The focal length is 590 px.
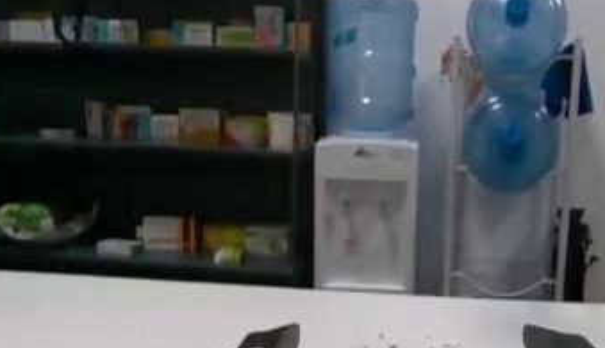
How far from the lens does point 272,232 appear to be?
2.009m

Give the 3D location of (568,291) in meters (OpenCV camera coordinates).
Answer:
(0.852, 0.377, 1.782)

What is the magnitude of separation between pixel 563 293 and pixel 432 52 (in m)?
0.888

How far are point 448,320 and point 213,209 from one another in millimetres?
1627

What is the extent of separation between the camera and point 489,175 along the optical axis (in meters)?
1.557

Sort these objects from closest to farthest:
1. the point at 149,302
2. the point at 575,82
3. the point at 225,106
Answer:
the point at 149,302 → the point at 575,82 → the point at 225,106

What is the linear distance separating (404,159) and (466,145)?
0.179m

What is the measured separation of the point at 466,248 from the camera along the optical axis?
1.954m

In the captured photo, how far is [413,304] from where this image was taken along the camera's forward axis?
2.212 ft

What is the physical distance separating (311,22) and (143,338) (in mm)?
1517

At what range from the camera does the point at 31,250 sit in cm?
207.4

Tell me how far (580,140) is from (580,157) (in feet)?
0.192

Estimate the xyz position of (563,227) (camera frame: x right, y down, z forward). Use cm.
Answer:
(73.5, 15.0, 158.0)

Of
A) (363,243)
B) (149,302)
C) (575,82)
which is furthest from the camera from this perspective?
(363,243)

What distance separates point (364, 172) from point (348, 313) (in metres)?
1.004

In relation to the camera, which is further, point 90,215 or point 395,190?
point 90,215

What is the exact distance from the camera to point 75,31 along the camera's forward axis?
1.901 meters

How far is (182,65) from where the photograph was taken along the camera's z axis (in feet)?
7.107

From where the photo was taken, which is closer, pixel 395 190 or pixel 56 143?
pixel 395 190

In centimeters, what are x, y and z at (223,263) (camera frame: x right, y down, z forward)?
(-23.9, 28.1, 188.9)

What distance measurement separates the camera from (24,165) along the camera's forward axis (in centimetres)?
234.4

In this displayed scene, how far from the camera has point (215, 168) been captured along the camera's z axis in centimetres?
216.5

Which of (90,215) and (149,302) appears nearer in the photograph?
(149,302)
